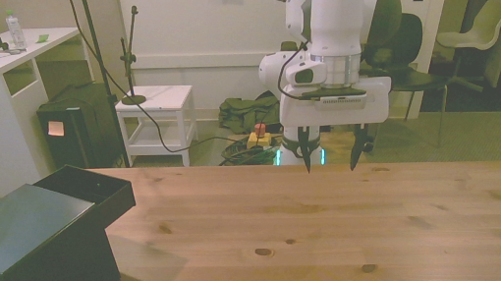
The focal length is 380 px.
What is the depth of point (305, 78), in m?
0.65
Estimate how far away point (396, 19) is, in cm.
67.9
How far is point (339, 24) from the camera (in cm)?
60.3
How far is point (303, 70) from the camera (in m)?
0.66
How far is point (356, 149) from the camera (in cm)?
73.2
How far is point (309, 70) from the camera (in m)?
0.65
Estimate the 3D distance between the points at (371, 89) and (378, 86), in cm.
1.2
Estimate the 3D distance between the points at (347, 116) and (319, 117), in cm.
5.0
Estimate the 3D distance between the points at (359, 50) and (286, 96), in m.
0.14
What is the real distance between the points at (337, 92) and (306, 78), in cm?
6.0
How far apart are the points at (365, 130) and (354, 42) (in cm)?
16.3
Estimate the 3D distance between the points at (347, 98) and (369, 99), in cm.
4.0
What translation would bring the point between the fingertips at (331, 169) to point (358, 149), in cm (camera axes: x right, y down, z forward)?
4.4, -3.6, -3.2
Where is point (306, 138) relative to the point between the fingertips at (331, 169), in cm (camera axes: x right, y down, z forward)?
-5.7, -5.7, -4.1
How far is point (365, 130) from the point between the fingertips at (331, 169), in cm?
10.1
